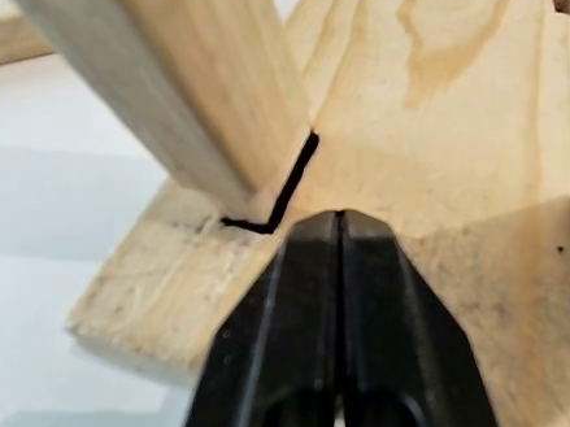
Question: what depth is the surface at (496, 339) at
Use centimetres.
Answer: 8.1 cm.

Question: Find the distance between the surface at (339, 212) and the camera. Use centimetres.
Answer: 9.1 cm.

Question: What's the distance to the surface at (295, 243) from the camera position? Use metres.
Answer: 0.078 m.

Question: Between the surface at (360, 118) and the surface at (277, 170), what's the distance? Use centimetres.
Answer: 3.8 cm.

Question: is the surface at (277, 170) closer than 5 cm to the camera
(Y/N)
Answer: N.

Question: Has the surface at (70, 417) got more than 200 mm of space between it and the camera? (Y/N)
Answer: N.

